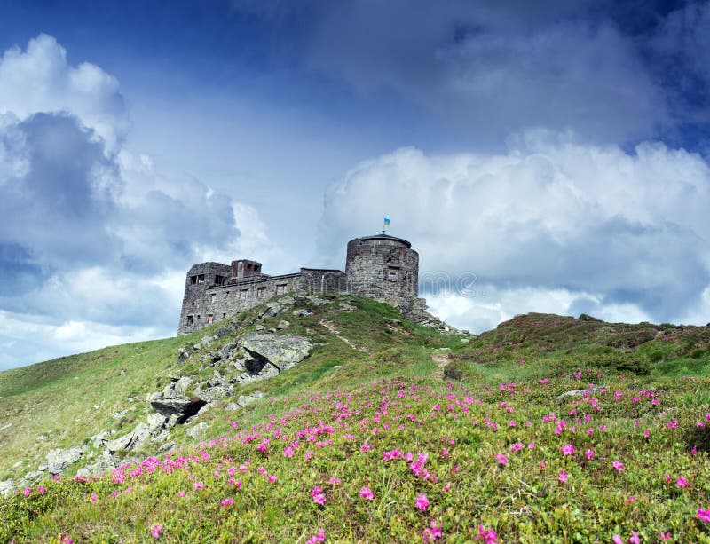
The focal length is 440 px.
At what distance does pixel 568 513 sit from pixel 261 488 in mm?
4485

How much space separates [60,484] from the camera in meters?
8.08

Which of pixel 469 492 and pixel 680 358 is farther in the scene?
pixel 680 358

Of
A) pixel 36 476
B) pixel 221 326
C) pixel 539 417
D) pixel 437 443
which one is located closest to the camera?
pixel 437 443

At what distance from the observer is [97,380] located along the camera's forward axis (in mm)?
46000

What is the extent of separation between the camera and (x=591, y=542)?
5.12 meters

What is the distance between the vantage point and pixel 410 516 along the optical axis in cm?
586

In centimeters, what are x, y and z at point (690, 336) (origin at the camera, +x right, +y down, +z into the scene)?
(1472, 285, 1922)

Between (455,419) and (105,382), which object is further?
(105,382)

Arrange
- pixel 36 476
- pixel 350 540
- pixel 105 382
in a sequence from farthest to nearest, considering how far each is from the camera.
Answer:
pixel 105 382
pixel 36 476
pixel 350 540

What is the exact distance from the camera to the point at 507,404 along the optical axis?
10539 mm

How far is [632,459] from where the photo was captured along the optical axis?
7.00 m

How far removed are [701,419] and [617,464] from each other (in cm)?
265

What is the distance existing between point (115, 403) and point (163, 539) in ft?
115

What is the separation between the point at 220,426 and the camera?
63.4ft

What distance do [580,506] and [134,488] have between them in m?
7.04

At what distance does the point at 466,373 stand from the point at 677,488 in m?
12.8

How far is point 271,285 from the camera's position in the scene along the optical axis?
61438 mm

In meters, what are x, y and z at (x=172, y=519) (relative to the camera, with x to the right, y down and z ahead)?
(-2.60, 3.54, 6.25)

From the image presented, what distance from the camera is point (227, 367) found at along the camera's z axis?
31.5 m

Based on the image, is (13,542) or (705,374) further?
(705,374)

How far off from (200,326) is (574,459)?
215 feet

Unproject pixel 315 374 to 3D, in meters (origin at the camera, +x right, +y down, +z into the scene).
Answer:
(-2.40, 6.19, 26.53)
